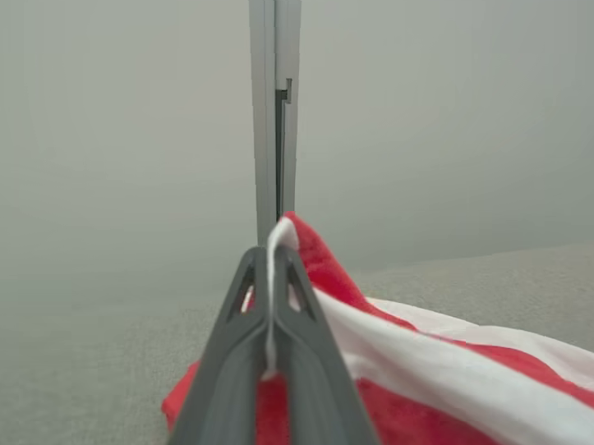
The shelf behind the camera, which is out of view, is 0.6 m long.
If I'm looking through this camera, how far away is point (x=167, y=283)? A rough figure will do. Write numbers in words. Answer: twenty-five inches
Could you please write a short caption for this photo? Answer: A robot gripper pinches a piece of striped cloth in front of a pale panel.
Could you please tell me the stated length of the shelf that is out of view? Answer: 0.6 m
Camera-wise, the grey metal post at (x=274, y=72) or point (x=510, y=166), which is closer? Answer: the grey metal post at (x=274, y=72)
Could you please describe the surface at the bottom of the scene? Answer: A grey, speckled flat surface
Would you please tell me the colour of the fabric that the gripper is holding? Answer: The fabric is red and white.
